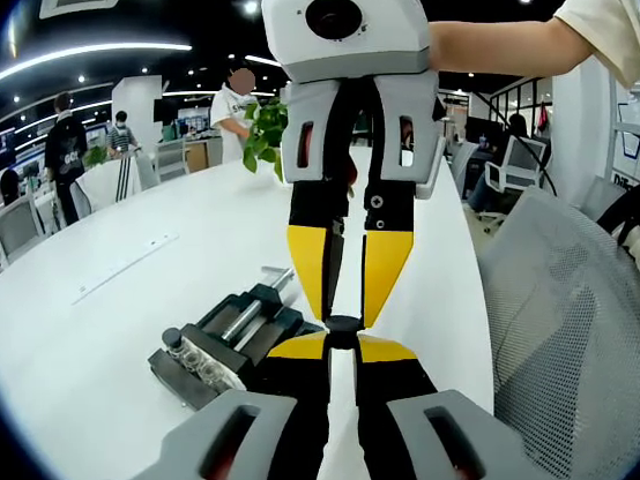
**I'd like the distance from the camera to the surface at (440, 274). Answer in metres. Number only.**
0.335

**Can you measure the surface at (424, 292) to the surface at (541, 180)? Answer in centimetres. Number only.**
256.5

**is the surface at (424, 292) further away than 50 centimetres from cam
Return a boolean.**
false

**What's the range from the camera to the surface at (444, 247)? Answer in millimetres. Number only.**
406

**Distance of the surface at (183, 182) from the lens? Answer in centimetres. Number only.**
95.2

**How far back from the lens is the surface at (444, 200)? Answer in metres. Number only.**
0.653

